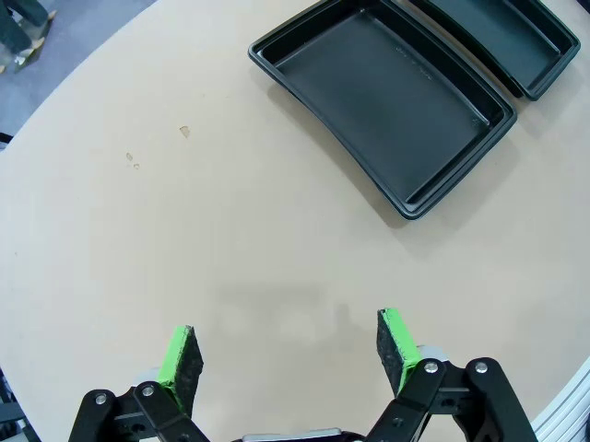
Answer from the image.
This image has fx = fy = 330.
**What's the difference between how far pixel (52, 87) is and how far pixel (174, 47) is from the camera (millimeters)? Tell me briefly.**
Around 946 mm, I think.

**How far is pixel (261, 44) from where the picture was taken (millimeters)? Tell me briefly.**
It's roughly 246 mm from the lens.

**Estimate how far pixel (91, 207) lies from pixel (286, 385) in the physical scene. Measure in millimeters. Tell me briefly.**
They're about 233 mm apart.

